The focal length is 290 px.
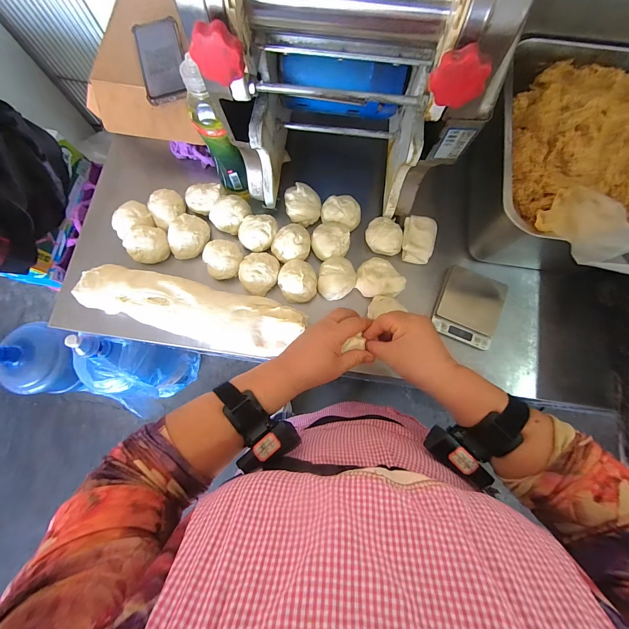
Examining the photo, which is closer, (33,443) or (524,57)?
(524,57)

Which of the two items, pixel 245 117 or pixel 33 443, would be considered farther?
pixel 33 443

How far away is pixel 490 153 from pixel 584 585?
60.1 cm

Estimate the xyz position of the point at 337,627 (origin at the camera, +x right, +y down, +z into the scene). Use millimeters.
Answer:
(12, 160, 149)

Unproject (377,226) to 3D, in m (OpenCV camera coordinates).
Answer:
(0.110, -0.152, 0.505)

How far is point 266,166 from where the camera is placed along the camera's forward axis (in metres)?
0.467

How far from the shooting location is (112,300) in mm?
482

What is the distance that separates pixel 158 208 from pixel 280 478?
50.1 centimetres

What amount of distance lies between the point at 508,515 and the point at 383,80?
522 millimetres

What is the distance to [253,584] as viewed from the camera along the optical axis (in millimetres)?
168

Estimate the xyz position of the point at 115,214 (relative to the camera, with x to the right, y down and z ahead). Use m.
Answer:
(-0.362, -0.183, 0.530)

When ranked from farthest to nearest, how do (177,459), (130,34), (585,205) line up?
(130,34) > (585,205) > (177,459)

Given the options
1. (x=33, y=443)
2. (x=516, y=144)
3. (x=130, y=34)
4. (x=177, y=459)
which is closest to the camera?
(x=177, y=459)

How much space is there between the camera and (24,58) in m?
0.878

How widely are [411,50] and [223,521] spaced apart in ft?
1.509

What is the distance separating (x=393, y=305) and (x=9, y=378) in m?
1.220

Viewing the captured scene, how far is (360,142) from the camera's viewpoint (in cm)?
58.9

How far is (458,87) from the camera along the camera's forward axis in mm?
245

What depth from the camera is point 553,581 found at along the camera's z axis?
172 millimetres

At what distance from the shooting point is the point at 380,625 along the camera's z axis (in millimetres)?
150

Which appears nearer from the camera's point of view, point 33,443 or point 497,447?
point 497,447

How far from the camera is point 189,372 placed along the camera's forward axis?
3.965 ft

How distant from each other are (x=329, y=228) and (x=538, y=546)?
45.8cm
